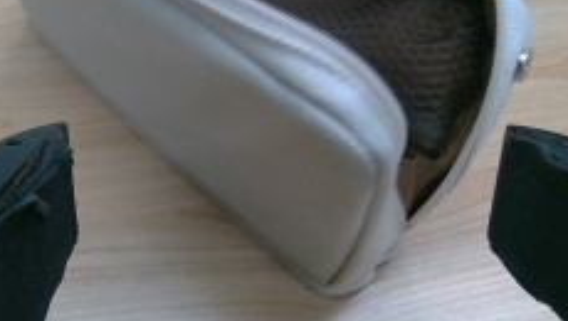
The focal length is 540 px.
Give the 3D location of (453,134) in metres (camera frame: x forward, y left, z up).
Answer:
(0.160, -0.048, 0.008)

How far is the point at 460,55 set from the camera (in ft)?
0.515

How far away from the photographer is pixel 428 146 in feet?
0.531

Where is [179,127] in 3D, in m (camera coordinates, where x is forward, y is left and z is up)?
(0.186, 0.037, 0.012)

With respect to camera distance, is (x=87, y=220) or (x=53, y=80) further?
(x=53, y=80)

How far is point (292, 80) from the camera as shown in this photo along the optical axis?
126 mm

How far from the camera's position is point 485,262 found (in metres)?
0.212

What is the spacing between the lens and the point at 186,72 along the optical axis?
0.512ft

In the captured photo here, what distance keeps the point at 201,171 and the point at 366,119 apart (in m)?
0.090

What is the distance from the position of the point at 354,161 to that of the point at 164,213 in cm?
10.0

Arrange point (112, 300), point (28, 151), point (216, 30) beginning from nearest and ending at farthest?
point (28, 151)
point (216, 30)
point (112, 300)

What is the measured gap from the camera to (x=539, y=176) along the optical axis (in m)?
0.091

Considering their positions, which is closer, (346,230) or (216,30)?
(216,30)

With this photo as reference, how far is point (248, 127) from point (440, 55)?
0.194 feet

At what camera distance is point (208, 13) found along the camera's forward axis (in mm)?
132

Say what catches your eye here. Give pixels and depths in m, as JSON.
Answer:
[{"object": "white pouch", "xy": [250, 82], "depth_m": 0.134}]

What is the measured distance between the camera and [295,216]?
168 millimetres

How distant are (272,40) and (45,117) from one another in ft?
0.466
